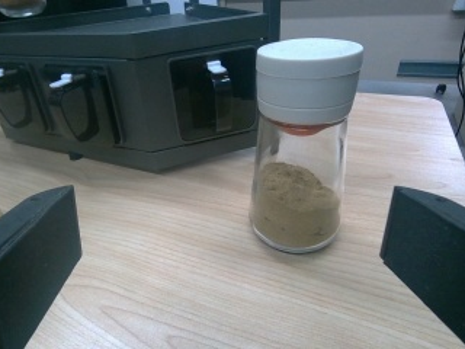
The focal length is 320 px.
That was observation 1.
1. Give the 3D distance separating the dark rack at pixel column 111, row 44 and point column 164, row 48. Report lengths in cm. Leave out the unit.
5.6
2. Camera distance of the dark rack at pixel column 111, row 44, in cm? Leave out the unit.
31.2
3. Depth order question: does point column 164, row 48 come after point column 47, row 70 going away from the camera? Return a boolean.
False
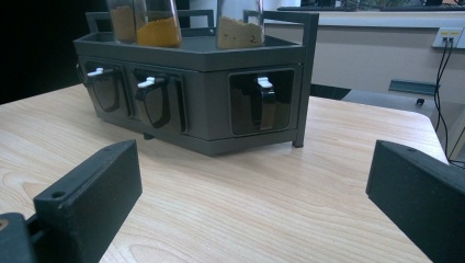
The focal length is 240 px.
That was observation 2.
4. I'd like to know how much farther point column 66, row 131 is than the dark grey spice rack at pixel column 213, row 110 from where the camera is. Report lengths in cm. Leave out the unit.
12.7
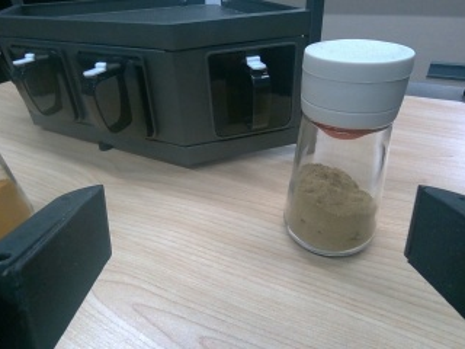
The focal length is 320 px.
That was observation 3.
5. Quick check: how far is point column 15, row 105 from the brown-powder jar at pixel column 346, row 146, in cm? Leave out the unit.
65.4
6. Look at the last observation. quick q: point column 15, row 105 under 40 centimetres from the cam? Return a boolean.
False
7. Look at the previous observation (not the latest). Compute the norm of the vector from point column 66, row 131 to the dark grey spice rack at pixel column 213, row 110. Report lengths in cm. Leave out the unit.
33.2
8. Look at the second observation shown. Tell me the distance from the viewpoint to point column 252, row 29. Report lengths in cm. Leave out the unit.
34.7
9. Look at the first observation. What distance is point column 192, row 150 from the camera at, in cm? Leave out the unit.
38.5
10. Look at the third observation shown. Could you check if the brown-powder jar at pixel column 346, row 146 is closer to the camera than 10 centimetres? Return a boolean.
False
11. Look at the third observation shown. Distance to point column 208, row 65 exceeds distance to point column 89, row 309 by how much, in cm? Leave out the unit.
9.7
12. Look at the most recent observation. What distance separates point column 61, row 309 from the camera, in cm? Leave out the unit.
6.8
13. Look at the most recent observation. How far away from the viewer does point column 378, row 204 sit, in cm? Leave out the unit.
24.8
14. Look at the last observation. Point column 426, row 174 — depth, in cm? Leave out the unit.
36.1
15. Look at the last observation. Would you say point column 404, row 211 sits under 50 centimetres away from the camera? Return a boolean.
True
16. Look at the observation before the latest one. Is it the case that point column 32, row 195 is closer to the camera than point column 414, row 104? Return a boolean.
True
